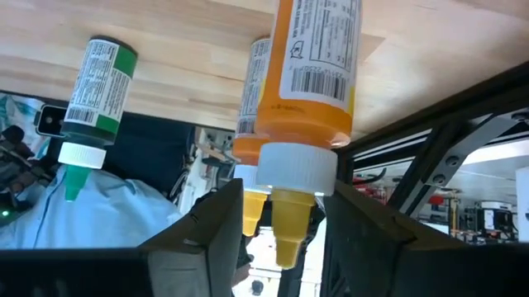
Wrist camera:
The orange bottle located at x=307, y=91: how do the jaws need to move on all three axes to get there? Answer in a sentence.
Getting the fingertips onto the orange bottle located at x=307, y=91 requires moving 0.2 inches right, 1.6 inches up and 0.2 inches back.

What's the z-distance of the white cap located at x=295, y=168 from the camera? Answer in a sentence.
In this image, the depth of the white cap located at x=295, y=168 is roughly 3.4 inches.

